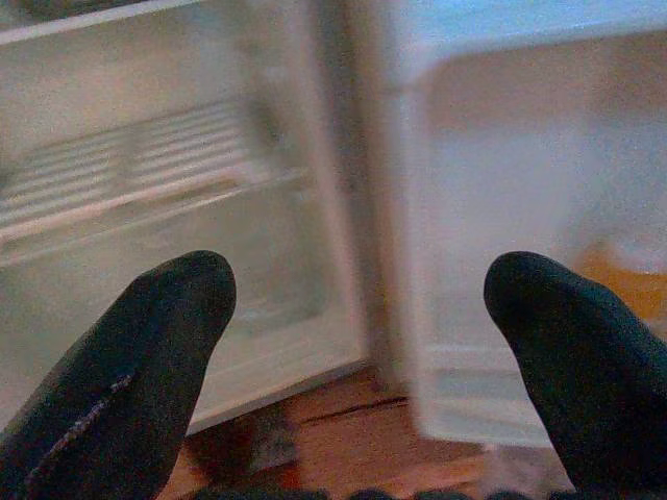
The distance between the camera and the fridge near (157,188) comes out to 407mm.
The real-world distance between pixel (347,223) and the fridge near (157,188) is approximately 189mm.
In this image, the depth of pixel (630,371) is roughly 62mm.
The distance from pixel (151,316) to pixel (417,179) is 186mm.
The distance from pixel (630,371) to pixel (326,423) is 496mm.
